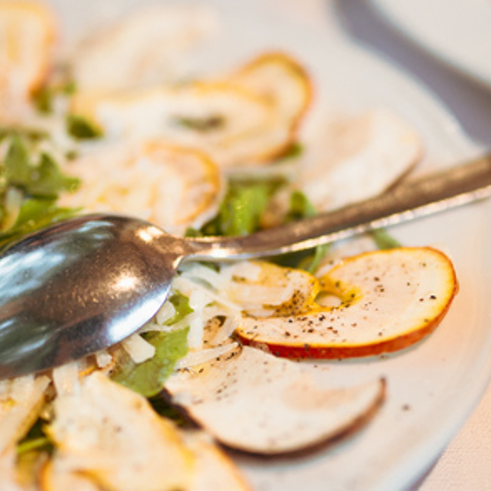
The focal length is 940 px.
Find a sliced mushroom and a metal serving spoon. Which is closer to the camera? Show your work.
Sliced mushroom: pixel (271, 403), depth ≈ 21.9 cm
Metal serving spoon: pixel (144, 259), depth ≈ 24.4 cm
Depths: 21.9 < 24.4
Answer: sliced mushroom
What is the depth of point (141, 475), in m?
0.20
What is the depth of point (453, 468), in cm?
23.7
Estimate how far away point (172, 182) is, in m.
0.28
